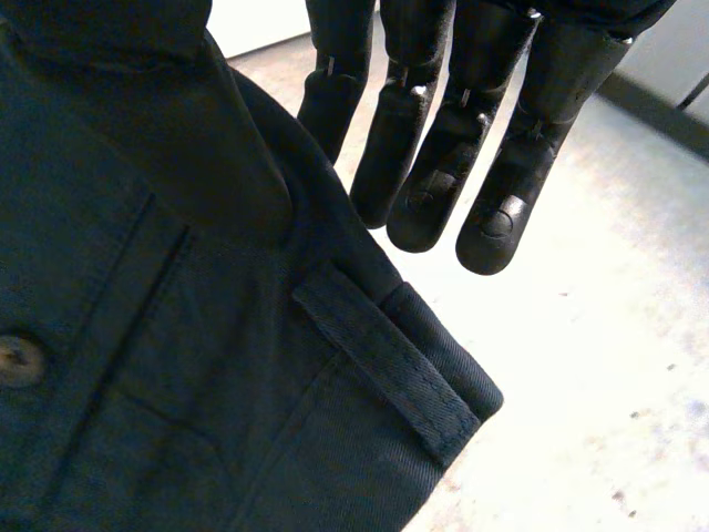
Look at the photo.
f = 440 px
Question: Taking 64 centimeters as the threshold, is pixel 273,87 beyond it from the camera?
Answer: Yes

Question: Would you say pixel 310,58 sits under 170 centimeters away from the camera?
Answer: Yes

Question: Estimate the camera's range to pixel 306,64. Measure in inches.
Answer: Somewhere near 40.2 inches.

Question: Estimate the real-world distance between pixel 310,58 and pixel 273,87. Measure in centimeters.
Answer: I get 14.6 centimeters.

